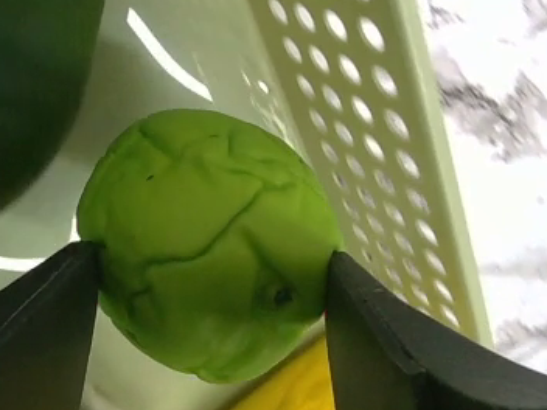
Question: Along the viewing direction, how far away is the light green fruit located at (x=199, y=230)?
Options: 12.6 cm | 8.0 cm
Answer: 12.6 cm

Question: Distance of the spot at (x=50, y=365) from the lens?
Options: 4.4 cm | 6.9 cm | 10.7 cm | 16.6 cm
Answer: 10.7 cm

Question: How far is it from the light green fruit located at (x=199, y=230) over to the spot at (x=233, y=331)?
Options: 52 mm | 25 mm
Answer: 25 mm

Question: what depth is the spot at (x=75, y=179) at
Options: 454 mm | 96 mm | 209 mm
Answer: 209 mm

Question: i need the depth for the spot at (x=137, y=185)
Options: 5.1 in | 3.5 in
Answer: 5.1 in

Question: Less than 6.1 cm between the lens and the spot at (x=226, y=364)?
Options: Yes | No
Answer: No

